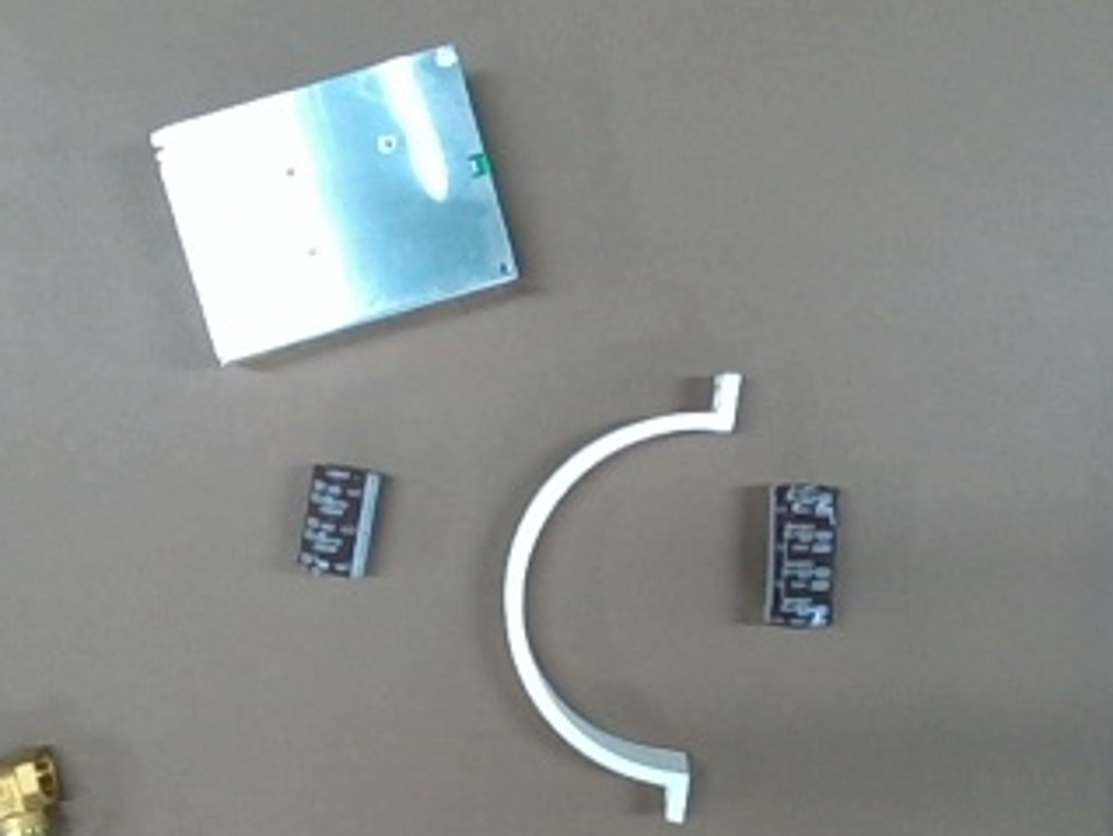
- the silver metal plate @ [334, 204] width across: 13.0 cm.
